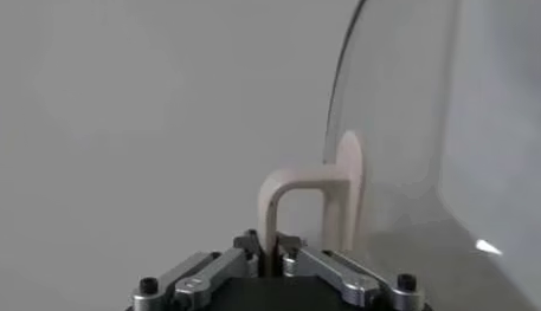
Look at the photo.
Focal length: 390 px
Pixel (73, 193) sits sixty-seven centimetres from the camera.
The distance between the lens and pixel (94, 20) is fifty-seven centimetres.
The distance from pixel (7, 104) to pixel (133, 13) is twenty-six centimetres.
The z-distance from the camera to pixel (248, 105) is sixty-two centimetres.
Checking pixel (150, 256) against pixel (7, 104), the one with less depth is pixel (7, 104).
